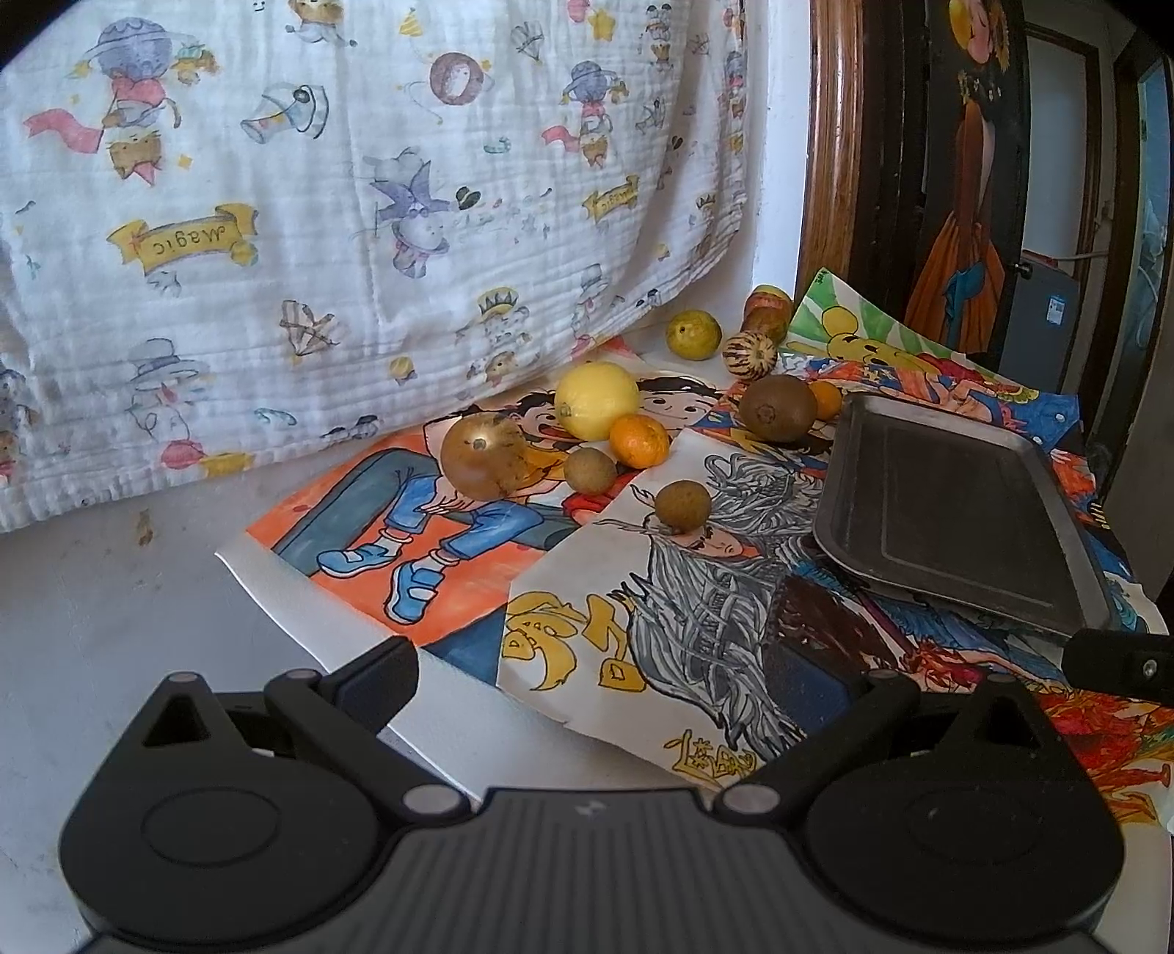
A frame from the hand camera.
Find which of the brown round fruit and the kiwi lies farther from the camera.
kiwi
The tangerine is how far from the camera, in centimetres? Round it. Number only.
34
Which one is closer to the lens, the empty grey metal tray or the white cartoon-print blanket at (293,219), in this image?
white cartoon-print blanket
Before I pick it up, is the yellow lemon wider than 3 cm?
yes
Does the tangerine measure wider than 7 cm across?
no
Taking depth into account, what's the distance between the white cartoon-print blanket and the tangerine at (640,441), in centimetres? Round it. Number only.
24
